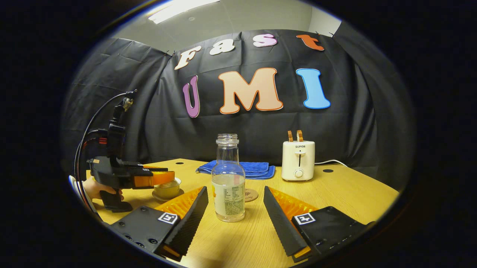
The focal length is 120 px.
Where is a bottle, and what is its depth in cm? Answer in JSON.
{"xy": [227, 172], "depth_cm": 17.4}
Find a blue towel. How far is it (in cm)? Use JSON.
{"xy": [259, 171], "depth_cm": 48.0}
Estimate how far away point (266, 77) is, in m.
0.62
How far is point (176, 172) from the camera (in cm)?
50.4
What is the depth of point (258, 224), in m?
0.17
